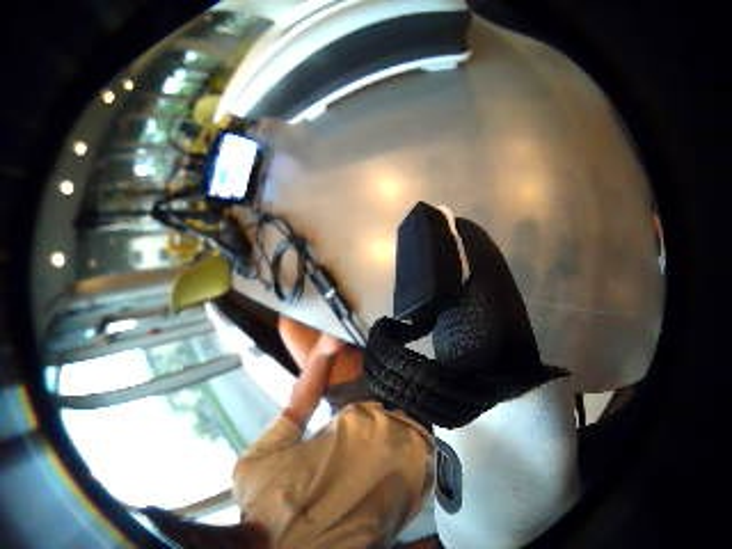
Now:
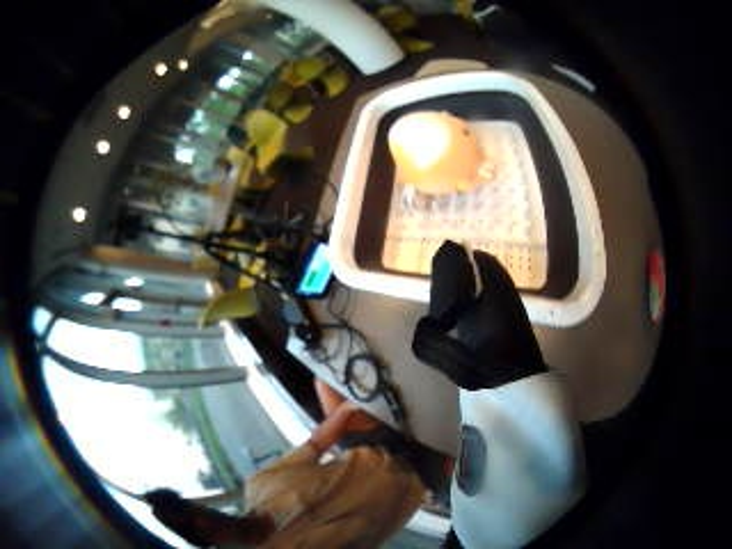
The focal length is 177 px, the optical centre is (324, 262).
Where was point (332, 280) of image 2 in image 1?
[252, 176]
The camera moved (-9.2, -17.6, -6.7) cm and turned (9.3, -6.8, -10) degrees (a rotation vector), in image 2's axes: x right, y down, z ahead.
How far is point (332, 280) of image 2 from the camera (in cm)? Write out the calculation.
Same point in image 1: (252, 176)
Lens distortion: too large to triangulate
Depth by eye ≈ 40.4 cm
